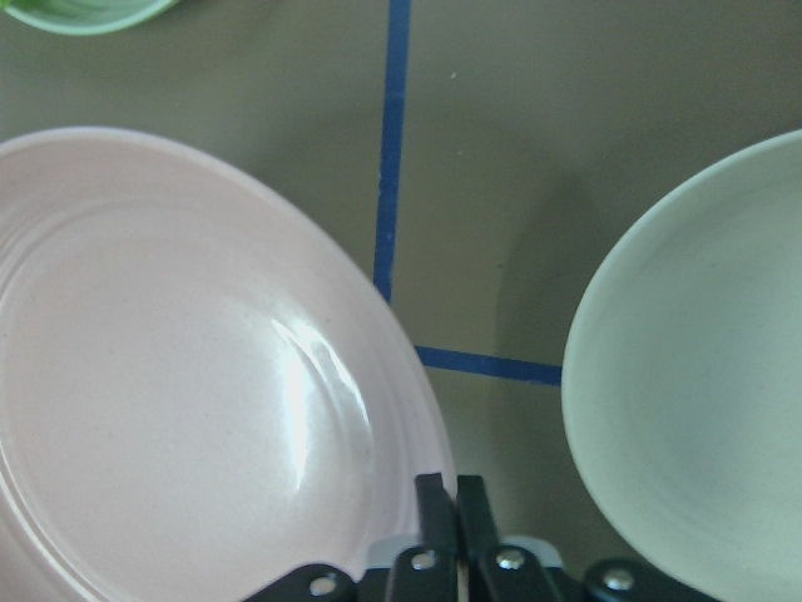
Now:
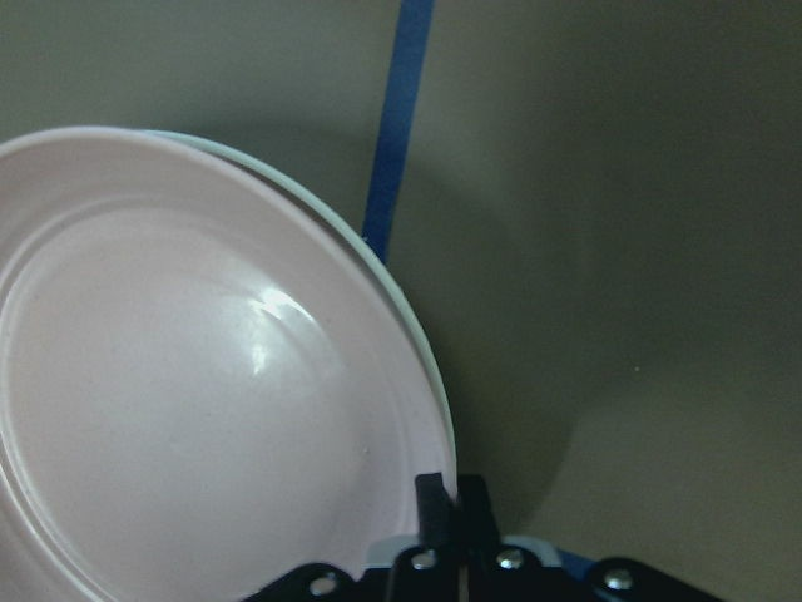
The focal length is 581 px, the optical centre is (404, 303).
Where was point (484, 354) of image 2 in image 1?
out of view
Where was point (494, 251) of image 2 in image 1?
out of view
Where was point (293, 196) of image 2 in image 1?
moved
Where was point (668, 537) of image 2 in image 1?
out of view
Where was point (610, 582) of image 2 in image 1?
on the gripper
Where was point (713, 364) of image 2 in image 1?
out of view
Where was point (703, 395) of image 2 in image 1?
out of view
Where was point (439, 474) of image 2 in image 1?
on the gripper
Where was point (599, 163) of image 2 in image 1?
out of view
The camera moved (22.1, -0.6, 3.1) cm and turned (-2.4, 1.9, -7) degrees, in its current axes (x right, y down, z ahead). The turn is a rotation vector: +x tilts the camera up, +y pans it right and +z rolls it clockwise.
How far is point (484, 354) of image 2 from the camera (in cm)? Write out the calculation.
In image 1: out of view, so can't triangulate
Estimated depth ≈ 18.5 cm
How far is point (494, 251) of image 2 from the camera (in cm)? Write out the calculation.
In image 1: out of view, so can't triangulate
Estimated depth ≈ 17.7 cm
